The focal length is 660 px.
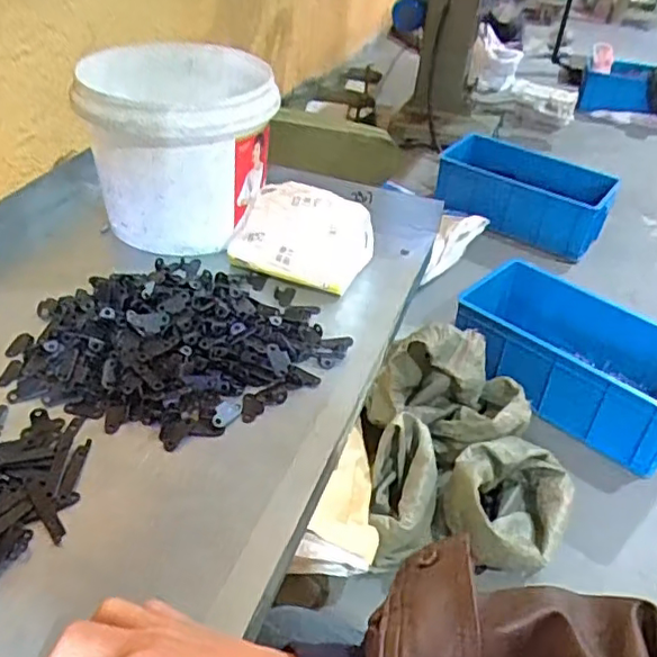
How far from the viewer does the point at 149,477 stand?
17.32 inches

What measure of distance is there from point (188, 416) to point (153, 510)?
0.078 meters

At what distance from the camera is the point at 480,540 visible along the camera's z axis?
119.2 cm

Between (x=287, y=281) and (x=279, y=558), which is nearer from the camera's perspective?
(x=279, y=558)

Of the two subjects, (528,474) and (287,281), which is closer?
(287,281)

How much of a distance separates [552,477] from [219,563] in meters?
1.098

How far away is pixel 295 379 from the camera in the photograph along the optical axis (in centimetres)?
51.9

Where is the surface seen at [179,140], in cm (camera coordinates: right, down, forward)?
(-12.9, -16.3, 57.1)

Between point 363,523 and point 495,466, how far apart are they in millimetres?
295

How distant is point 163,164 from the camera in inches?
23.12

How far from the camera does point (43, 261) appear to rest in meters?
0.643

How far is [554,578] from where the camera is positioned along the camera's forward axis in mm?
1336

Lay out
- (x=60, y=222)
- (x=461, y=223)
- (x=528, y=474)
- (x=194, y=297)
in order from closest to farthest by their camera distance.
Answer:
(x=194, y=297)
(x=60, y=222)
(x=528, y=474)
(x=461, y=223)

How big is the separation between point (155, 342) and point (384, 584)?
916 millimetres

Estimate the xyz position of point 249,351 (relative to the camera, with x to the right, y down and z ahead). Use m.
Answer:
(-0.064, 0.019, 0.530)

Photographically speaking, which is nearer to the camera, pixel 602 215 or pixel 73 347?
pixel 73 347

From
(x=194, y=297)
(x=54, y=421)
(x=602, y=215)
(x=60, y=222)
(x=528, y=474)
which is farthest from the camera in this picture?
(x=602, y=215)

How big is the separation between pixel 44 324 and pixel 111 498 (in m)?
0.211

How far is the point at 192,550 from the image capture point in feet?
1.316

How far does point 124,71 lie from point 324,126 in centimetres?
109.2

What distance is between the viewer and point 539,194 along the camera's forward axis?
2385 mm

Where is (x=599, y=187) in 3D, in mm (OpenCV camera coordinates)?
(994, -519, 2424)

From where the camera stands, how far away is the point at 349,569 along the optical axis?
1211 mm
